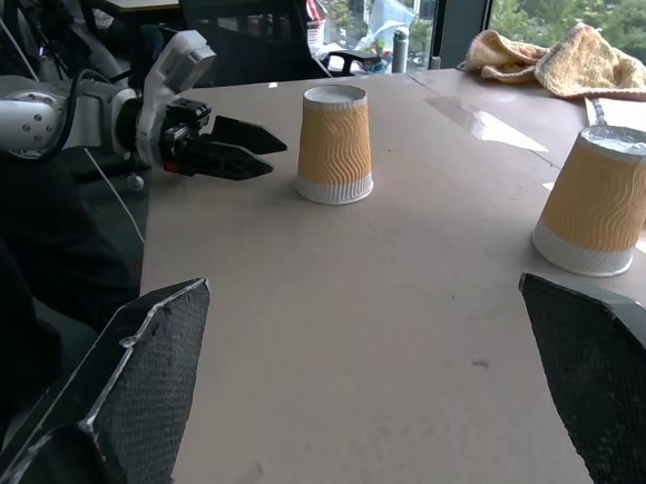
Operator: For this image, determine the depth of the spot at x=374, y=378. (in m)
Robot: 0.229 metres.
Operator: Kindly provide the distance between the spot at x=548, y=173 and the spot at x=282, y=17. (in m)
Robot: 1.060 metres.
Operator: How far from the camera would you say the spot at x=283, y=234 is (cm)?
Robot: 34.7 centimetres.
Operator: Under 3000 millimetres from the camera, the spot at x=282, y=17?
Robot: Yes.
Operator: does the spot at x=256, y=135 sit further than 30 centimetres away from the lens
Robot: Yes.
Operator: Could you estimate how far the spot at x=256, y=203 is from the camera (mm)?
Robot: 389 millimetres.
